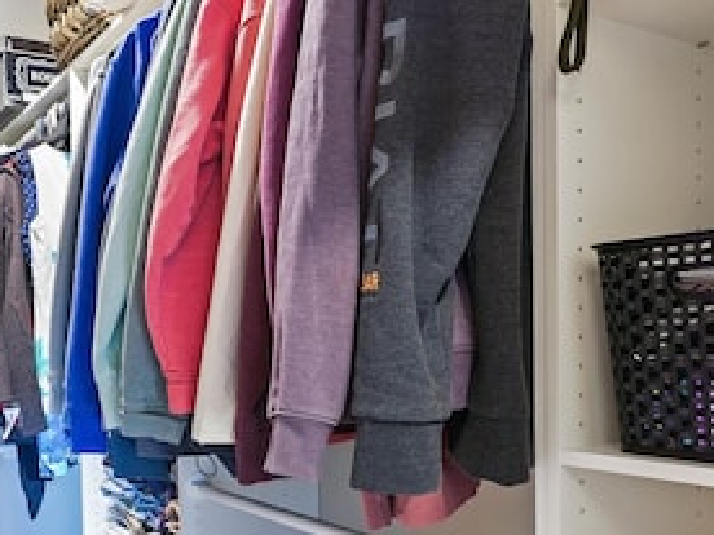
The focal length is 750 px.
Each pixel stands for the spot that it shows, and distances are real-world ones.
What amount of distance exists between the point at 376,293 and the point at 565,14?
38 centimetres

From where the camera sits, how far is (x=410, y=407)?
0.69 m

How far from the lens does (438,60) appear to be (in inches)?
31.1

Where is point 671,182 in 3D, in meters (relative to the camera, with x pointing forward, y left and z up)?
(0.99, -0.36, 0.09)

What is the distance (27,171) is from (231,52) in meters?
1.10

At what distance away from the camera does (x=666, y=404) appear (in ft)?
2.68

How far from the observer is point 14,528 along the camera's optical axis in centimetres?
255

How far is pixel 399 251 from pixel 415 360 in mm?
102

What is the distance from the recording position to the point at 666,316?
0.82 m

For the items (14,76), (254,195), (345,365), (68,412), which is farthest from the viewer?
(14,76)

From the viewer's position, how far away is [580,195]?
2.91ft

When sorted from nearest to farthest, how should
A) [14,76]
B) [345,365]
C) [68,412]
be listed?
[345,365] → [68,412] → [14,76]

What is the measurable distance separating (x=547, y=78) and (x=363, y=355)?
0.38 m

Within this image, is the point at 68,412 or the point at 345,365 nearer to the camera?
the point at 345,365

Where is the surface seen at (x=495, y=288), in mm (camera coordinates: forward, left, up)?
(804, -133, -25)

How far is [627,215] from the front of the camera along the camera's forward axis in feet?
3.04

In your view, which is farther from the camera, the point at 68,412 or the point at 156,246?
the point at 68,412

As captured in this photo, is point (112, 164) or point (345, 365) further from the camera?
point (112, 164)

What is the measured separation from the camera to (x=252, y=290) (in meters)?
0.85

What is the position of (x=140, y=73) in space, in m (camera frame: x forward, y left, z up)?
(1.13, 0.33, 0.29)

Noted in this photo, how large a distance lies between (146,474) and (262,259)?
0.48 metres

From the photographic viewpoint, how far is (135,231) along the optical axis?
965 millimetres

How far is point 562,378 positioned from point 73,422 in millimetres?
691
